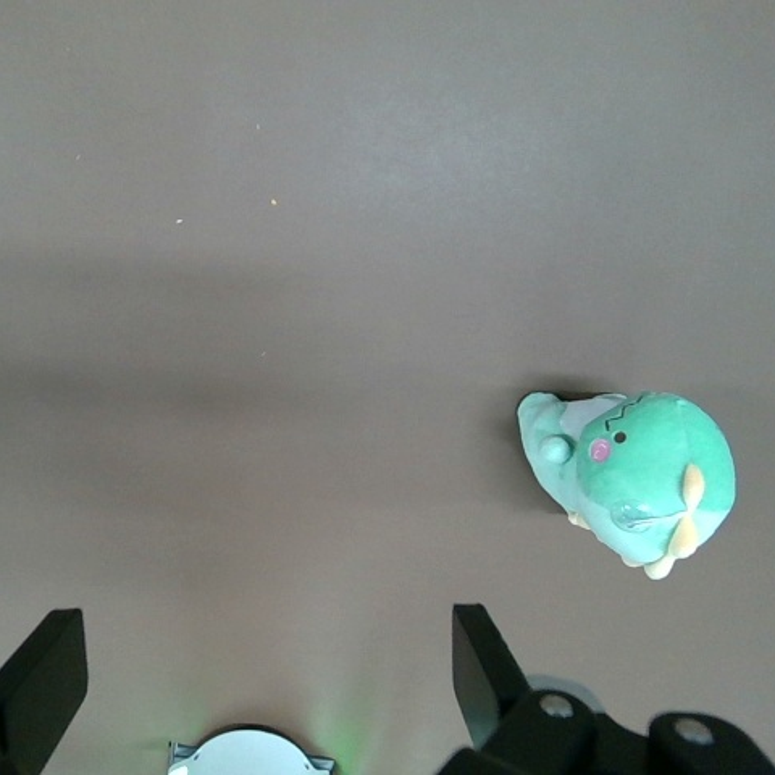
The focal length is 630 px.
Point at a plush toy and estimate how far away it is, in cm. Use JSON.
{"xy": [638, 467], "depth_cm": 42.3}
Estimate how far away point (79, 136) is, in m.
0.521
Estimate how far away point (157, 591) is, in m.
0.650
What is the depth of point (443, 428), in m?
0.593
